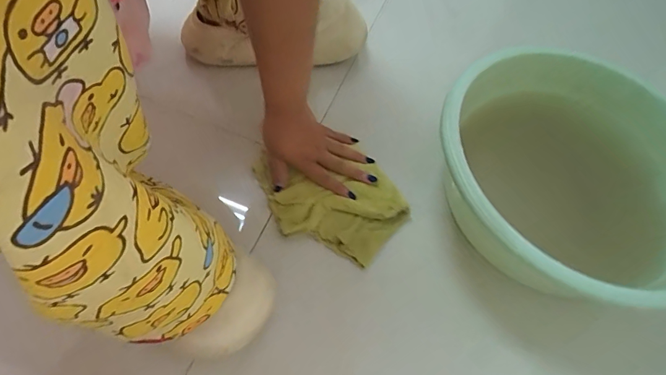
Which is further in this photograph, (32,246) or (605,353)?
(605,353)

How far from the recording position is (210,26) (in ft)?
1.92

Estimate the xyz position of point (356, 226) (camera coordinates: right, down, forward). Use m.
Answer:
(0.028, 0.048, 0.505)

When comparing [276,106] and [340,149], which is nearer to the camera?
[276,106]

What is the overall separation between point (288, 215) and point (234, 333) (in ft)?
0.52

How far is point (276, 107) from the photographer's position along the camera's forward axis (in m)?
0.47

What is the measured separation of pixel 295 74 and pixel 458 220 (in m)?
0.27

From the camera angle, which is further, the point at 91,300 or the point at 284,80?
the point at 284,80

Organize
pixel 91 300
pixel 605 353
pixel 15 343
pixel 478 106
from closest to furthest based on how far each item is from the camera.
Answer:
pixel 91 300
pixel 15 343
pixel 605 353
pixel 478 106

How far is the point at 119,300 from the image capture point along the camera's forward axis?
24.5cm

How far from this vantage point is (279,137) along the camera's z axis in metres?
0.49

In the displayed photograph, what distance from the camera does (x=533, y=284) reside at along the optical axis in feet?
1.54

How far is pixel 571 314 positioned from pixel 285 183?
14.19 inches

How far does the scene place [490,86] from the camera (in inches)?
29.80

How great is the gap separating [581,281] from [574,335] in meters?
0.14

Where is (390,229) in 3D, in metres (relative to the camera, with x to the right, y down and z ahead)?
(0.071, 0.051, 0.508)

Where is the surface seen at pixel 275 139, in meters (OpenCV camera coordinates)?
(-0.068, -0.057, 0.495)

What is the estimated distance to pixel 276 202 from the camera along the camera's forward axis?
1.654ft

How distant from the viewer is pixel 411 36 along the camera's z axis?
0.67 metres

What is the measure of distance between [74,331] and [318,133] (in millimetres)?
332

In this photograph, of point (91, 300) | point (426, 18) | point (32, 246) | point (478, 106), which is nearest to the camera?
point (32, 246)

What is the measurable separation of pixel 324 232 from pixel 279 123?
0.14 metres

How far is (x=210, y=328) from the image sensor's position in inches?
14.94
